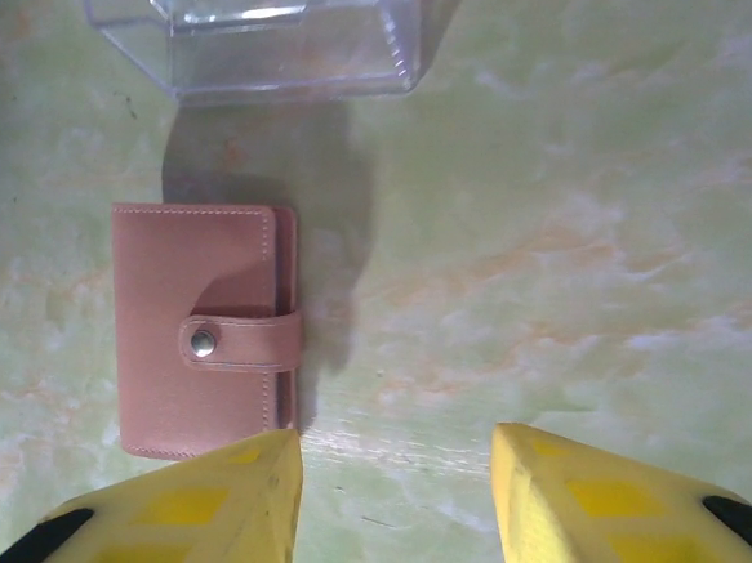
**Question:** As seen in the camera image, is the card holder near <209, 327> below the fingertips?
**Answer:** No.

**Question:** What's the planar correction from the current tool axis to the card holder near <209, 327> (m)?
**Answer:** Move 0.069 m to the left and 0.033 m down.

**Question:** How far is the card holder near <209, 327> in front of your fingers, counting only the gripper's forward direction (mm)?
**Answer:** The card holder near <209, 327> is 92 mm ahead.

